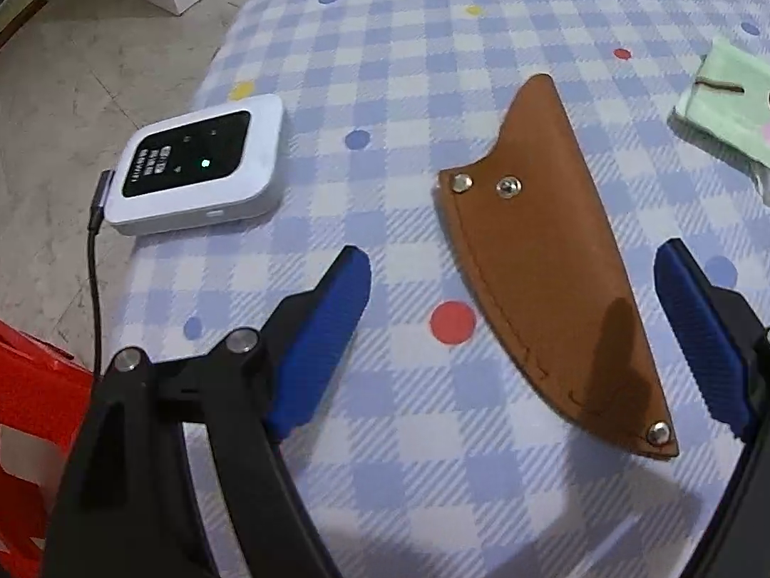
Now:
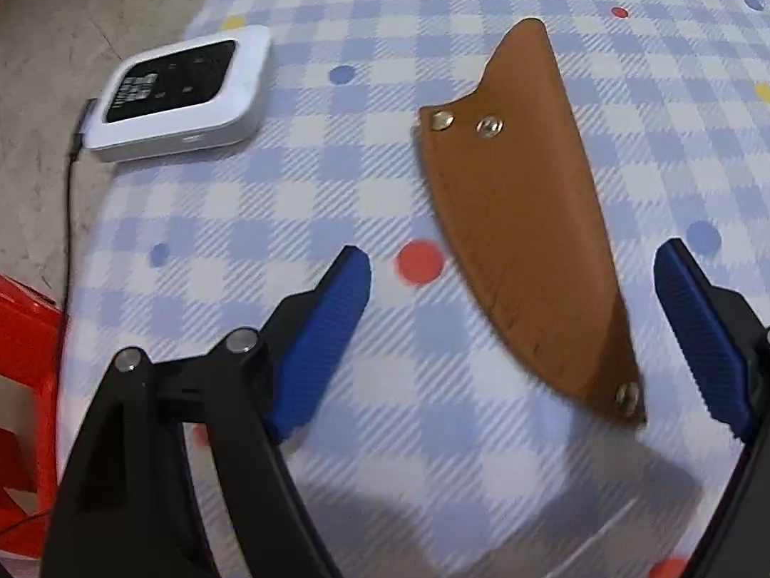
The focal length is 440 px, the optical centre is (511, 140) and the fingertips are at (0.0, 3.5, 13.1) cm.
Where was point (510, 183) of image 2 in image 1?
[533, 242]
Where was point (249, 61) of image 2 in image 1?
[264, 132]
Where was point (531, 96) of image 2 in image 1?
[546, 153]
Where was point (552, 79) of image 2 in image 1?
[565, 133]
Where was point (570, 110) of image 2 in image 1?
[584, 161]
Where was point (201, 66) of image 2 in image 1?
[217, 138]
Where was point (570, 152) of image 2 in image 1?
[587, 204]
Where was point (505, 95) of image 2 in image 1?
[521, 155]
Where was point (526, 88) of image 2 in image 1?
[541, 145]
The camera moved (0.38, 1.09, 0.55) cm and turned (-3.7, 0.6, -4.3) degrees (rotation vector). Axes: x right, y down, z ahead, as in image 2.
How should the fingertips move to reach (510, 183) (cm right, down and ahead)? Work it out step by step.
In image 1: (533, 242)
Lens distortion: small
Without the rotation = (533, 242) rotated by (3.7, -0.6, 4.3) degrees = (522, 214)
Shift in y = 214 - 183 = 31 px
Pixels from centre = 214 - 140 = 74 px
Depth = (focal length · move down - pixels from centre · move ahead) / shift = (440 · 1.09 - 74 · 0.55) / 31 = (479.6 - 40.7) / 31 = 438.9 / 31 = 14.2 cm
Right of the camera = (x - centre x) · depth / focal length = (510 - 511) · 14.2 / 440 = 0.0 cm
Down from the camera = (y - centre y) · depth / focal length = (183 - 140) · 14.2 / 440 = 1.4 cm
Offset = (right, down, depth) - fingertips = (0.0, 1.4, 14.2) - (0.0, 3.5, 13.1) = (0.0, -2.1, 1.1) cm
Is that point where the fingertips would close? no
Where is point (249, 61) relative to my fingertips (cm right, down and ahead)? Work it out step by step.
In image 1: (264, 132)
Lens distortion: too large to triangulate
Depth ≈ 15.0 cm
Right of the camera ≈ -10.4 cm
Down from the camera ≈ -3.1 cm
Offset = (right, down, depth) - fingertips = (-10.4, -3.1, 15.0) - (0.0, 3.5, 13.1) = (-10.4, -6.6, 1.9) cm
Is that point where the fingertips would close? no
